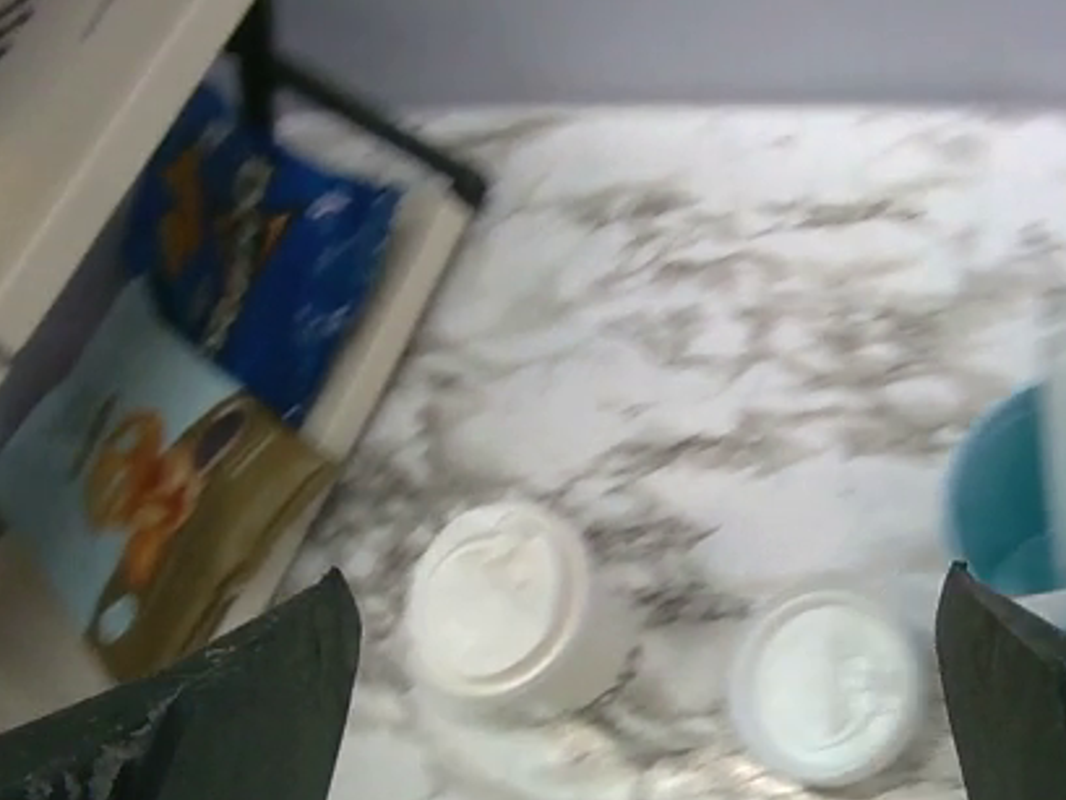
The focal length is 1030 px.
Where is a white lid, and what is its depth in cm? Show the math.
Position in the image: (824, 684)
Edge pixels: (827, 590), (827, 785)
Span in the image = 785 - 590 = 195 px
True span ≈ 9.1 cm
Depth = focal length × true span / span in the image = 1030 × 9.1 / 195 = 48.1 cm
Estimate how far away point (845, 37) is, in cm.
59.9
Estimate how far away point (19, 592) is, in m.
0.69
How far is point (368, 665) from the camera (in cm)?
59.7
